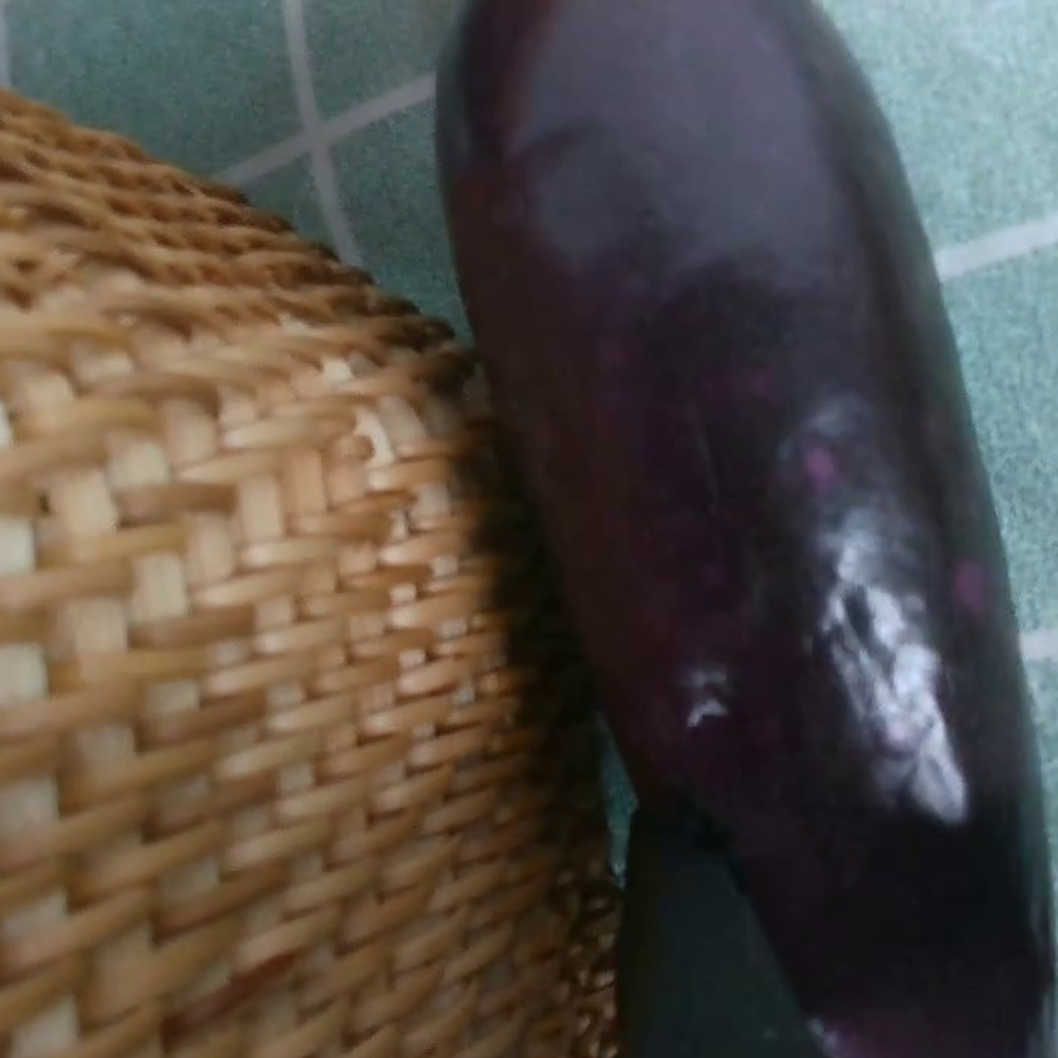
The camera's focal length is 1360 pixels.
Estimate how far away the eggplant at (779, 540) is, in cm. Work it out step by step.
True span: about 3.5 cm
Opposite edges: (570, 602), (988, 479)
Apparent span = sqrt((988 - 570)^2 + (602 - 479)^2) = 436 px
Distance from the camera = focal length * true span / apparent span = 1360 * 3.5 / 436 = 10.9 cm
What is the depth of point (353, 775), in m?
0.111
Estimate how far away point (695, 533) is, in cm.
10.7
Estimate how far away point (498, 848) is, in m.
0.129
